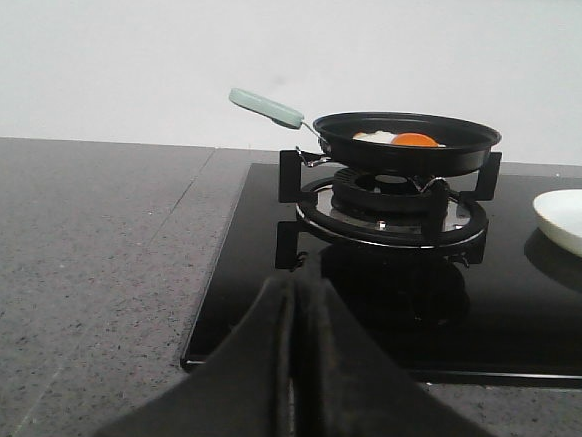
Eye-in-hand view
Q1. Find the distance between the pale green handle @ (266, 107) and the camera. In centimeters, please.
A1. about 39.5 cm

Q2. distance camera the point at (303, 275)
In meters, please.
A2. about 0.357 m

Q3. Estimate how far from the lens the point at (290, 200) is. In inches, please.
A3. about 17.9 in

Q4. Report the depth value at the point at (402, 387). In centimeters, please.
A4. about 7.4 cm

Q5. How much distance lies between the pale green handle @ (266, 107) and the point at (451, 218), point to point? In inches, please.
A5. about 7.6 in

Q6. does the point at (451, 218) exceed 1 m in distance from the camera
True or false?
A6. false

